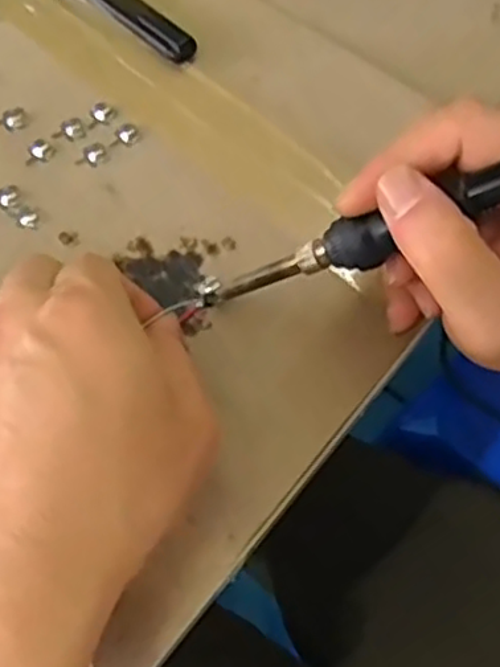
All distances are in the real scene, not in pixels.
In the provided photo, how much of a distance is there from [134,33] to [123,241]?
4.40 inches

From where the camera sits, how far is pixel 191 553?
11.66 inches

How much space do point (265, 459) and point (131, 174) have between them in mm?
146

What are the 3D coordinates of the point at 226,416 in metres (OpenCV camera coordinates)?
(-0.009, 0.034, 0.321)

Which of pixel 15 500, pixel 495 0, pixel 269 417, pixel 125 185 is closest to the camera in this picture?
pixel 15 500

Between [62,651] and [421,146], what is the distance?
0.636ft

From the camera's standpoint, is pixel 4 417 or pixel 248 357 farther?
pixel 248 357

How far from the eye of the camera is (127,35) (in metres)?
0.397

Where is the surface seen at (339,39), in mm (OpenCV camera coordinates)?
(44, -143, 406)

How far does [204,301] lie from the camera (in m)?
0.341

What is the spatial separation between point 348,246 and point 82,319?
102 millimetres

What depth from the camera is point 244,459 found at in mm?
313

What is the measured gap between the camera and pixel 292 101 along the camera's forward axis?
38.3 cm

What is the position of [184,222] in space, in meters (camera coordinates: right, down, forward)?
(-0.029, -0.048, 0.357)

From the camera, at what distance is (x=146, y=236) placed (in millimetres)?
354

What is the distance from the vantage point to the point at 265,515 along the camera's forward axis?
11.92 inches

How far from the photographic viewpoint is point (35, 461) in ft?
0.755

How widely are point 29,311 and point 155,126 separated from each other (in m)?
0.160

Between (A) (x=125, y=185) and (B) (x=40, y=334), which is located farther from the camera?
(A) (x=125, y=185)

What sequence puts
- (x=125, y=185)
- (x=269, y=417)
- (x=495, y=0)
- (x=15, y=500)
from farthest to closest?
(x=495, y=0)
(x=125, y=185)
(x=269, y=417)
(x=15, y=500)

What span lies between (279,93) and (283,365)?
134 millimetres

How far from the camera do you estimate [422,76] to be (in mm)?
394

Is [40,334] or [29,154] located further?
[29,154]
